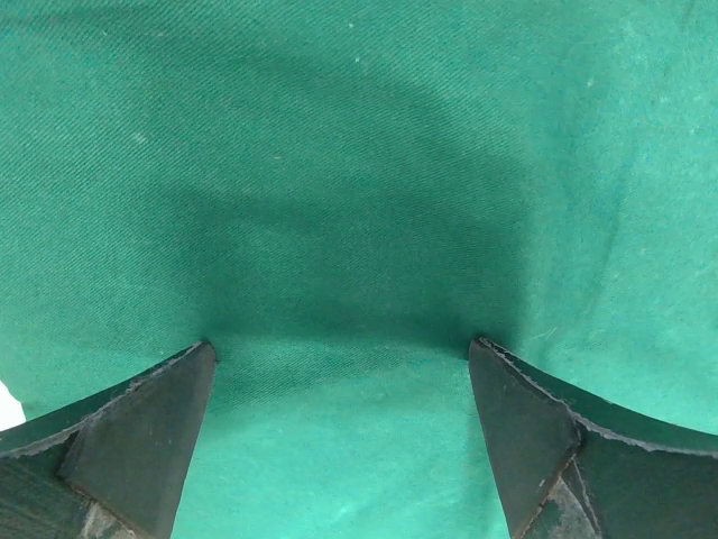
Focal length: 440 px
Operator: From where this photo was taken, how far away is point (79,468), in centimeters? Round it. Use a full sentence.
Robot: Point (79,468) has a depth from the camera of 8 centimeters.
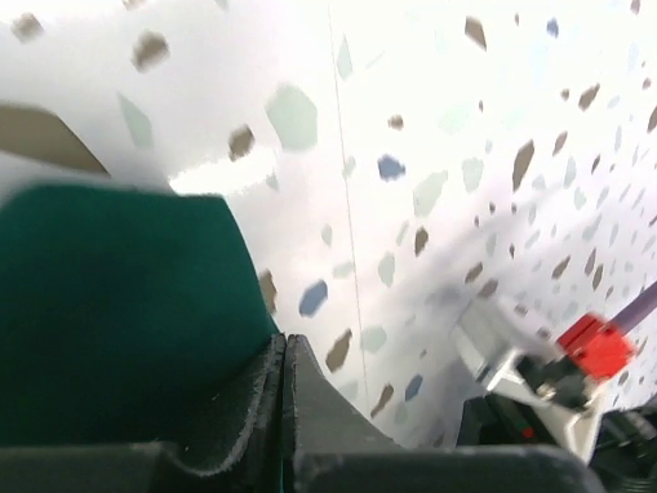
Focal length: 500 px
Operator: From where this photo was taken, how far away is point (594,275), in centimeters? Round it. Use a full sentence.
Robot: Point (594,275) has a depth from the camera of 36 centimeters.
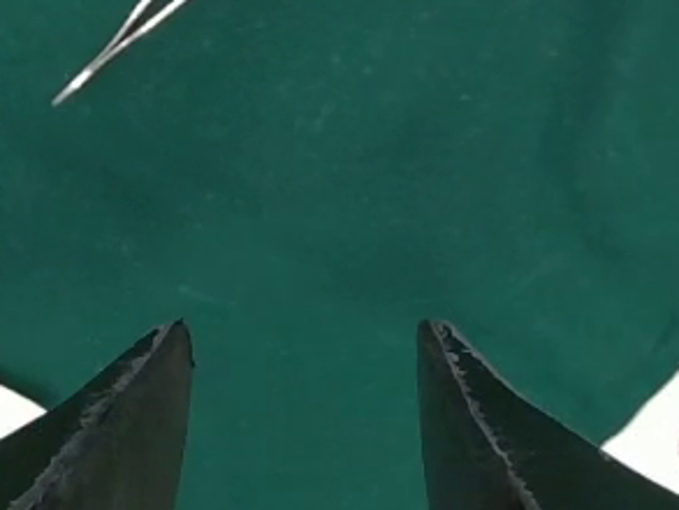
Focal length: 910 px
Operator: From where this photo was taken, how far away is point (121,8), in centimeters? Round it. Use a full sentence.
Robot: Point (121,8) has a depth from the camera of 22 centimeters.
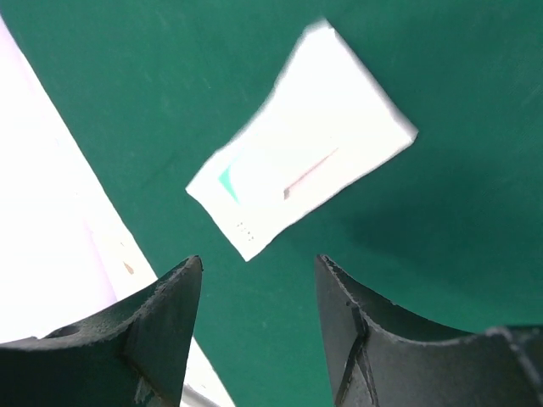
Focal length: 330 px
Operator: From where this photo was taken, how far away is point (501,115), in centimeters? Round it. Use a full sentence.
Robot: Point (501,115) has a depth from the camera of 11 centimeters.
